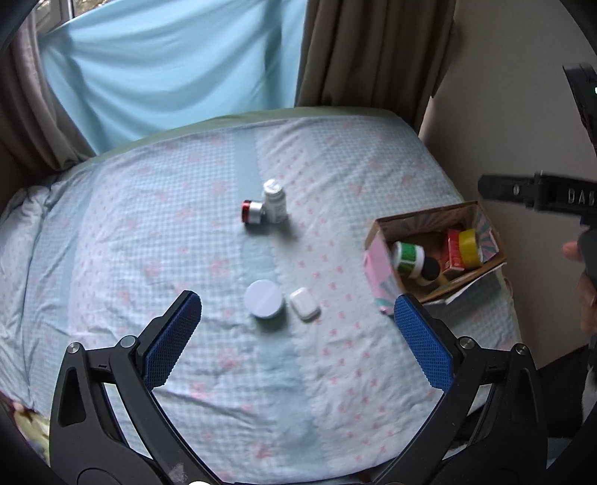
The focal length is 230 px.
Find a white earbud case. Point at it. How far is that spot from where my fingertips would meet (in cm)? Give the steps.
Where the fingertips would meet: pixel (298, 288), depth ≈ 13.1 cm
White earbud case: pixel (305, 304), depth ≈ 42.0 cm
Forward = object depth − fingertip depth = 42.0 − 13.1 = 28.9 cm
Right of the fingertips ≈ 1.3 cm
Down from the fingertips ≈ 10.9 cm
Straight-line distance = √(forward² + right² + down²) = √(28.9² + 1.3² + 10.9²) = 30.9 cm
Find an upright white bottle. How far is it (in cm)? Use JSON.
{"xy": [275, 202], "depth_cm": 45.7}
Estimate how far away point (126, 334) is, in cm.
35.8
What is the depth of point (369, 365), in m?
0.363
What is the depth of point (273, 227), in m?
0.518
